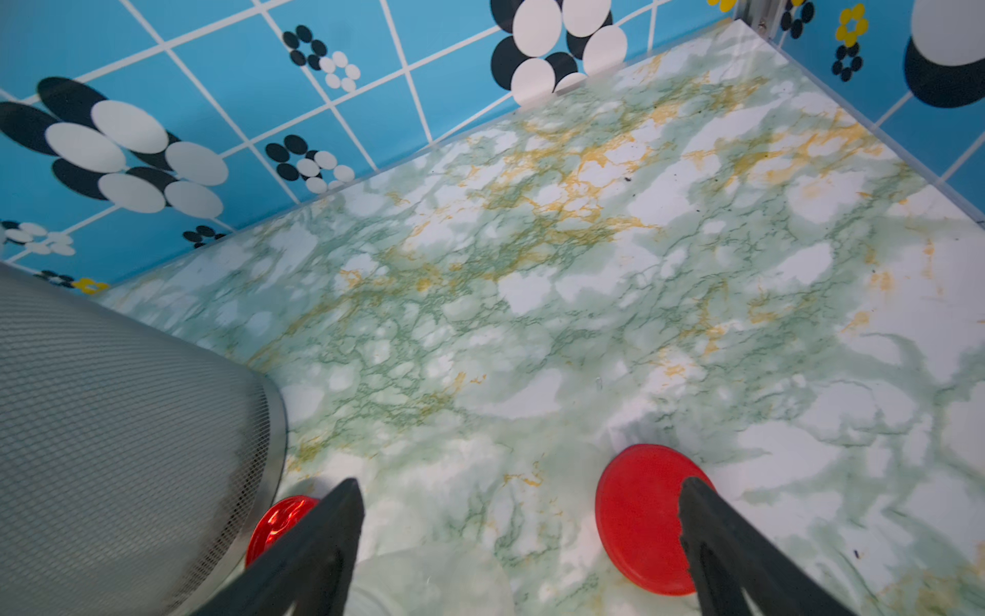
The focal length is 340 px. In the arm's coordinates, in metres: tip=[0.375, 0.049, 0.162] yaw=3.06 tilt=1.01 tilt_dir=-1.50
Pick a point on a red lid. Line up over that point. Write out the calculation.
Red lid: pixel (637, 493)
Spot straight below the gripper: (569, 508)
Error right in the picture ≈ 0.042 m
Error up in the picture ≈ 0.007 m
Picture right, in the arm's axes = (cos(yaw), sin(yaw)) = (cos(3.06), sin(3.06)) = (-0.997, 0.082)
Picture up, in the arm's axes = (-sin(yaw), cos(yaw)) = (-0.082, -0.997)
Move = error right × picture right + error up × picture up = 0.042 × (-0.997, 0.082) + 0.007 × (-0.082, -0.997) = (-0.042, -0.004) m
Target = tip + move = (0.375, 0.049) + (-0.042, -0.004) = (0.333, 0.045) m
Length of the move = √((-0.042)² + (-0.004)²) = 0.042 m
Lined up before moving (within 0.02 m)? 0.042 ≥ 0.02, so no
